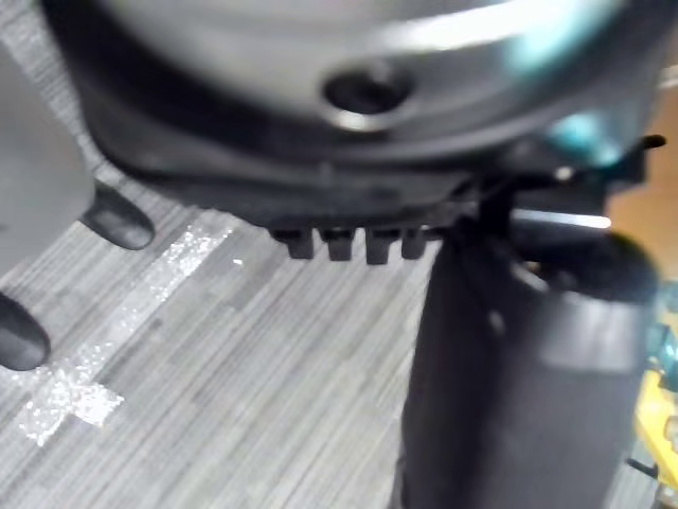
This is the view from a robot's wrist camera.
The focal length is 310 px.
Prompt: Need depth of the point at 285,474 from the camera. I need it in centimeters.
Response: 74.8 cm, roughly.

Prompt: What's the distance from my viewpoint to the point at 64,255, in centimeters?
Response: Estimated at 51.4 cm.

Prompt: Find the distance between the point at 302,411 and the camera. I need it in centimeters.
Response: About 74.4 cm.

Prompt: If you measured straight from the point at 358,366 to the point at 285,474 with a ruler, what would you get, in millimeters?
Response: I get 295 mm.

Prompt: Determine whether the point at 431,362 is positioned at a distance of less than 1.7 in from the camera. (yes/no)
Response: no

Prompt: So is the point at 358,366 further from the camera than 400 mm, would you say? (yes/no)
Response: yes

